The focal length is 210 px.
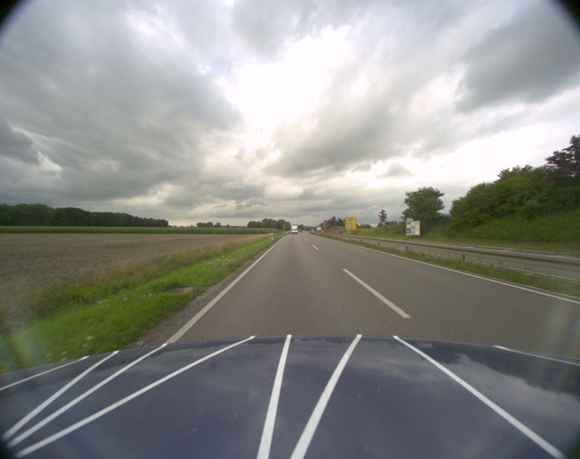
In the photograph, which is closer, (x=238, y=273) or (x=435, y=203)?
(x=238, y=273)

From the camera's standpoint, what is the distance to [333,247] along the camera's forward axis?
58.8 feet

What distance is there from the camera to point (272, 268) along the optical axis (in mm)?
8795

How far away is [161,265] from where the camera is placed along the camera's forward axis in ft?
30.4

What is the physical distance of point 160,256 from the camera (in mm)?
11012

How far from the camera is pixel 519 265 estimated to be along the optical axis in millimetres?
5793

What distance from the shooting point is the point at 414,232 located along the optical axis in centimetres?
3808

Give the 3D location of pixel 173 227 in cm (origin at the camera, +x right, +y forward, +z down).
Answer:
(-3760, 6690, -47)

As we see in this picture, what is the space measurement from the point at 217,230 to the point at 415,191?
54486mm

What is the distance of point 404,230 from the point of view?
45942 mm

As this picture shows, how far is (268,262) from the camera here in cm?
1023

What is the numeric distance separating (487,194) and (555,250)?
1209 centimetres

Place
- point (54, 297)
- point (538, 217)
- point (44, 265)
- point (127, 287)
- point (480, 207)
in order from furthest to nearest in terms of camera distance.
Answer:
point (480, 207) → point (538, 217) → point (44, 265) → point (127, 287) → point (54, 297)

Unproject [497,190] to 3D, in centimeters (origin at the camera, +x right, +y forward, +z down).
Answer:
(2785, 2798, -519)

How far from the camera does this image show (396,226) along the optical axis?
176ft

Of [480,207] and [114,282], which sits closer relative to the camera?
[114,282]

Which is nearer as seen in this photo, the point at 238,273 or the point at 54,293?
the point at 54,293

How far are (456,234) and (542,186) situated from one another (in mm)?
10071

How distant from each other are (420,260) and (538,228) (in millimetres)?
22197

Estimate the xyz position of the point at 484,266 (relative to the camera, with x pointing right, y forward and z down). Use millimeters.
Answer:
(7871, 8393, 1504)

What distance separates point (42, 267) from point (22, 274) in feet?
4.59

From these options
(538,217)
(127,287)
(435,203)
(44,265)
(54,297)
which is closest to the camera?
(54,297)

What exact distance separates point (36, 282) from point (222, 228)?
65.7 metres
